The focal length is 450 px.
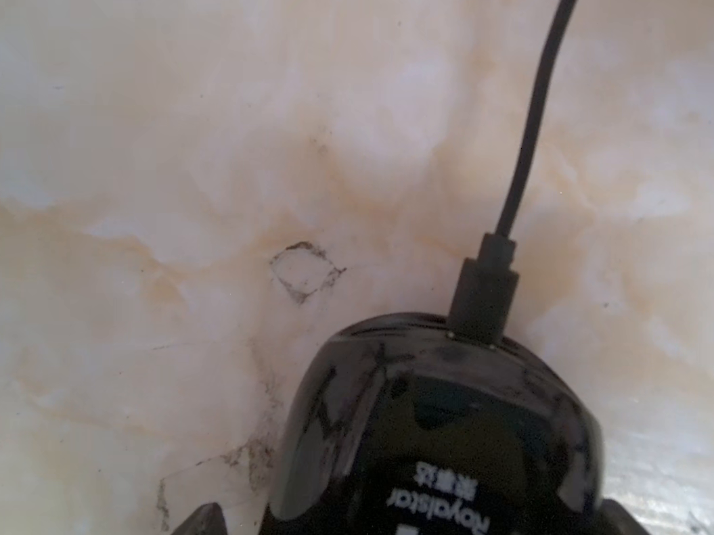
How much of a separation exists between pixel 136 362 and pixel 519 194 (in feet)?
0.295

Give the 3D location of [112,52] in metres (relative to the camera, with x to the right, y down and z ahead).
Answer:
(-0.050, -0.041, 0.100)

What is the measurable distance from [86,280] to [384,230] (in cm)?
6.7

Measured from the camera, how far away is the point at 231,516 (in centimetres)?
10.6

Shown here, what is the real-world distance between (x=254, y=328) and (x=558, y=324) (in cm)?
6.4

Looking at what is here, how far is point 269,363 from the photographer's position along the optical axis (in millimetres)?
101

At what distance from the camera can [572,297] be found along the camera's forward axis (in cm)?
8.9

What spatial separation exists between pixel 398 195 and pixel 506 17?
1.49 inches

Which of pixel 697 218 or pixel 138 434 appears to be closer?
pixel 697 218

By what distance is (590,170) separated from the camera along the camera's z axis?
86 mm

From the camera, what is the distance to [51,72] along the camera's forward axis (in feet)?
0.336

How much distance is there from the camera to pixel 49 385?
0.110 m

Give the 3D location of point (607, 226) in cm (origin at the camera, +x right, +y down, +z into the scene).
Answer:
(5.0, -0.8, 8.6)

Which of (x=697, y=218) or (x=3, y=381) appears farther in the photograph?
(x=3, y=381)

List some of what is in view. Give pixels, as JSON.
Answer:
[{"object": "black electric shaver", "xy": [419, 521]}, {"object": "black plug", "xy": [483, 297]}]

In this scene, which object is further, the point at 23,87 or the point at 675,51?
the point at 23,87

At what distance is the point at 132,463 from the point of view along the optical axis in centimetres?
10.9

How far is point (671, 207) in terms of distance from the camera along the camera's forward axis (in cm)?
8.4
